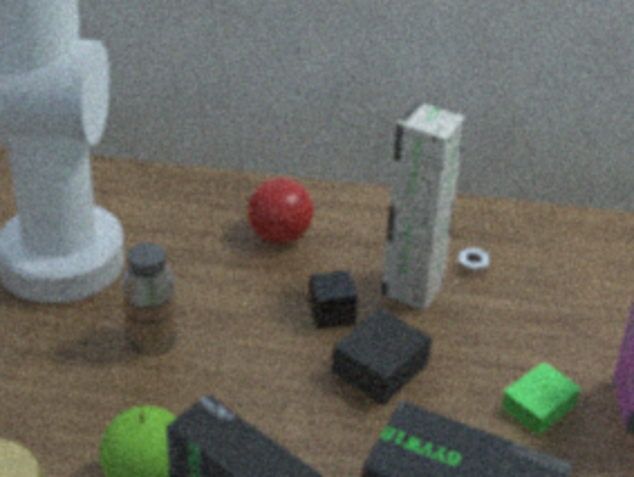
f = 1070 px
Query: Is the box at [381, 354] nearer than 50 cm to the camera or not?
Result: no
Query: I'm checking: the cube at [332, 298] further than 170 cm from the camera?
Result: no
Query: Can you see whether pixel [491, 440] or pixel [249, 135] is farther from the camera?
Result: pixel [249, 135]
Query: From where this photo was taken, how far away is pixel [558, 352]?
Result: 92.3 cm
